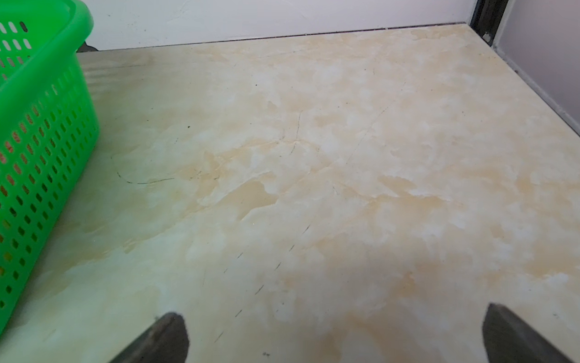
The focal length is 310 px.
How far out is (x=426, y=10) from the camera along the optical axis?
0.419 metres

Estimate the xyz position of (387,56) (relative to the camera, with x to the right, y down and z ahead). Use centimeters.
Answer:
(11.8, -14.0, 34.7)

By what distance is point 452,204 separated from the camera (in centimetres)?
21.3

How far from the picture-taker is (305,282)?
193mm

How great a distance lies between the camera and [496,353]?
0.277ft

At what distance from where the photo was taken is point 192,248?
0.712 ft

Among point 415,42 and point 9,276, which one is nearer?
point 9,276

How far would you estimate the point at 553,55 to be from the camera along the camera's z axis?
323 millimetres

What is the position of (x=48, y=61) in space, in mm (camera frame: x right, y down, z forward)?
(-142, -68, 203)

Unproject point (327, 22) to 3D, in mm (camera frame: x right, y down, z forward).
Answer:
(56, -217, 428)

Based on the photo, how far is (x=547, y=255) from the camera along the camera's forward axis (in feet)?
0.599

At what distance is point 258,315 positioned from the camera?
7.30 inches

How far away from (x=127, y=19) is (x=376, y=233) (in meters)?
0.416

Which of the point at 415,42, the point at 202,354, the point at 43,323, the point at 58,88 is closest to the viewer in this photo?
the point at 202,354

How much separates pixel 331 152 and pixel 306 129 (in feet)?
0.120

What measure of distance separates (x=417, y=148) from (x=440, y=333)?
13.6 cm

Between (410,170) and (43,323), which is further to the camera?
(410,170)

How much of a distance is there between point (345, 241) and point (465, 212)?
91mm

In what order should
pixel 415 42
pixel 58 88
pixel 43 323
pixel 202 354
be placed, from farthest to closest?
pixel 415 42
pixel 58 88
pixel 43 323
pixel 202 354

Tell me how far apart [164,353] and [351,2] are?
44.0 cm

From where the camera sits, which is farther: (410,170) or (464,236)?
(410,170)

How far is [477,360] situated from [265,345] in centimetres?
11.2

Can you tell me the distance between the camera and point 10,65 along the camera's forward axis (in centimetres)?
27.9
